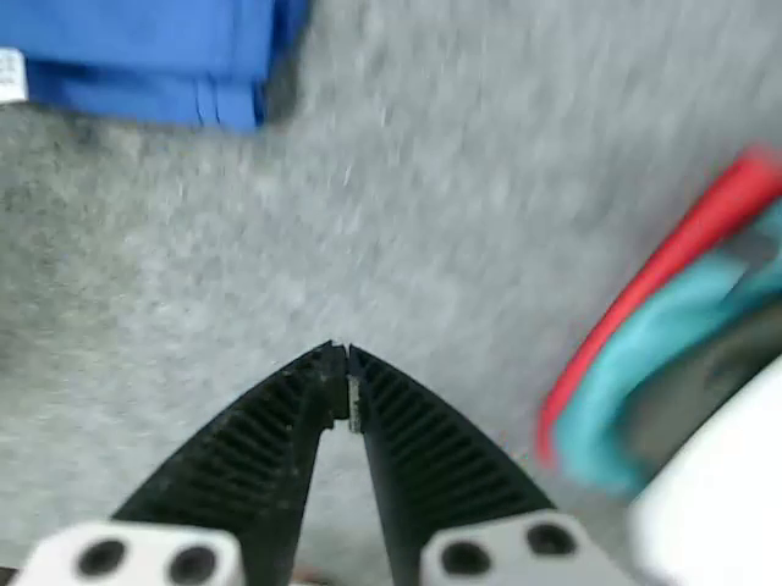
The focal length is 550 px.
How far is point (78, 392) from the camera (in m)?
0.248
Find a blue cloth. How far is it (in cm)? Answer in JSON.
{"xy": [175, 61], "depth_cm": 18.6}
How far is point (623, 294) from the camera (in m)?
0.212
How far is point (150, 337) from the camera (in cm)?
23.4
